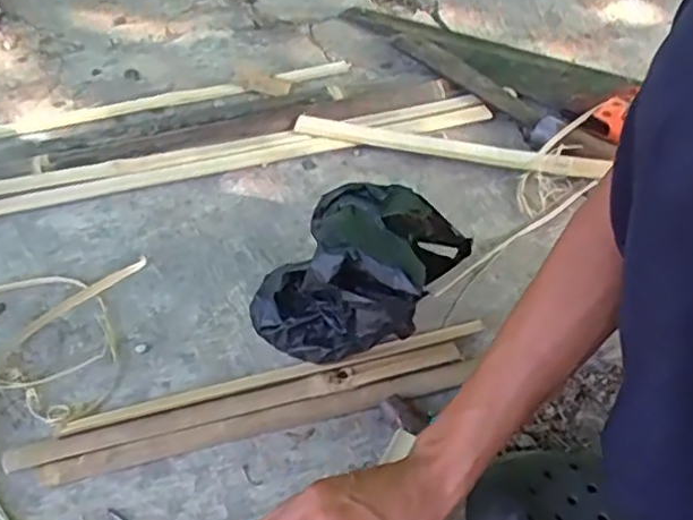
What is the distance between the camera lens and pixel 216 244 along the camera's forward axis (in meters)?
0.776

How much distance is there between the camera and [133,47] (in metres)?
1.012

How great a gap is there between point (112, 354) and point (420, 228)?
32.6cm

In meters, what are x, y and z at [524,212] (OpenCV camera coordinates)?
(0.208, -0.055, 0.805)

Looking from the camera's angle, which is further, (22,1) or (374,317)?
(22,1)

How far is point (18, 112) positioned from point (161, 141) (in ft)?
0.735

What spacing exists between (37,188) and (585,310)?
2.069ft

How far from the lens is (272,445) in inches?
24.29

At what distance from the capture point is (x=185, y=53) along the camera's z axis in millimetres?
1002

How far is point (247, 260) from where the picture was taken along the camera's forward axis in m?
0.762

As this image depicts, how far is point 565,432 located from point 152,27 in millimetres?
807

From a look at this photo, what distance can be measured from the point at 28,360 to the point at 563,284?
0.501 metres

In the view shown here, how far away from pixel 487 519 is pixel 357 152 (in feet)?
1.611

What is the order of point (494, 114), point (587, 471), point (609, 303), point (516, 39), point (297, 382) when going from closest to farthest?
point (609, 303) → point (587, 471) → point (297, 382) → point (494, 114) → point (516, 39)

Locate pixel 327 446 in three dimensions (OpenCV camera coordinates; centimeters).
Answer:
(-1.7, 16.7, 61.7)

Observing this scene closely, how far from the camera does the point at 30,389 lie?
2.126 ft

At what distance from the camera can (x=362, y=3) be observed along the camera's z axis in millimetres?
1076

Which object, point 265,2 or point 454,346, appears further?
point 265,2

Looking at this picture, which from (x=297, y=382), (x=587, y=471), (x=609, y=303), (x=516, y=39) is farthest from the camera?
(x=516, y=39)

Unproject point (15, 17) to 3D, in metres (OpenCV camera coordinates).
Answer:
(-0.493, -0.361, 1.051)

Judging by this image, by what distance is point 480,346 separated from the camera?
2.213 ft

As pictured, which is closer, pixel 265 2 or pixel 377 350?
pixel 377 350

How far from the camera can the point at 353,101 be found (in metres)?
0.916
